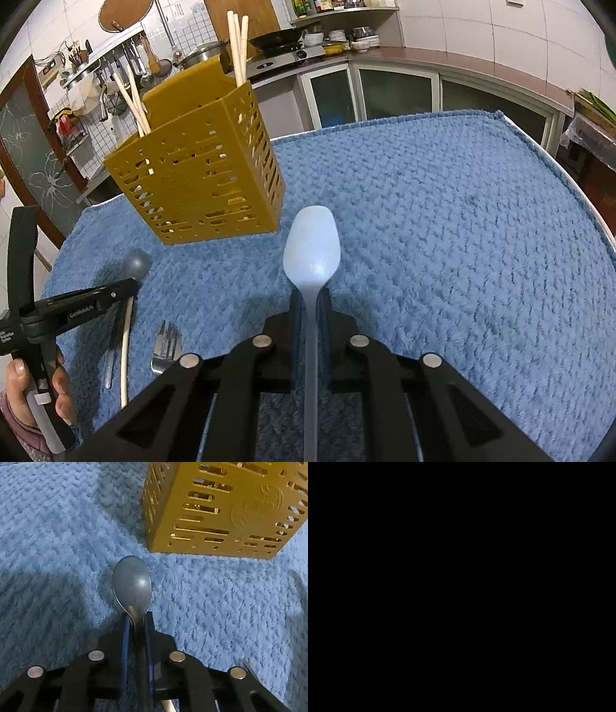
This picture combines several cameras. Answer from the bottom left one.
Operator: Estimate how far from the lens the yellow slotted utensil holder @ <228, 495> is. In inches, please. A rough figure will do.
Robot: 5
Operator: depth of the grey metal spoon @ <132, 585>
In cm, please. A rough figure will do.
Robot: 13
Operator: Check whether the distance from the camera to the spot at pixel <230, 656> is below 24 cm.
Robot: Yes
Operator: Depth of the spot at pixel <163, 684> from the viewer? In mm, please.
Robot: 69
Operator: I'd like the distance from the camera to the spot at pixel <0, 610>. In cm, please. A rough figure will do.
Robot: 11
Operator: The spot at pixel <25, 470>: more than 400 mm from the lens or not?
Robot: No
